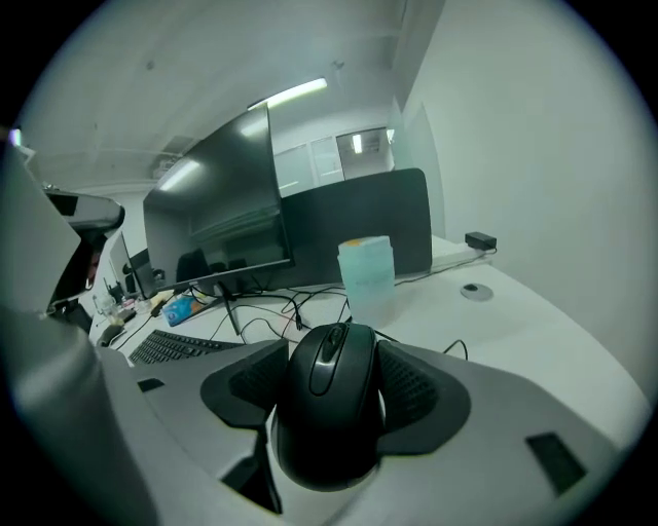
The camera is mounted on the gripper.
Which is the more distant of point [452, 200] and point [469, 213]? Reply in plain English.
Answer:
Point [452, 200] is more distant.
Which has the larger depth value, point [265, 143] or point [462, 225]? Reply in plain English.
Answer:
Point [462, 225] is more distant.
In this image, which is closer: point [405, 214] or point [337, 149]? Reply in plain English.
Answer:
Point [405, 214] is closer.
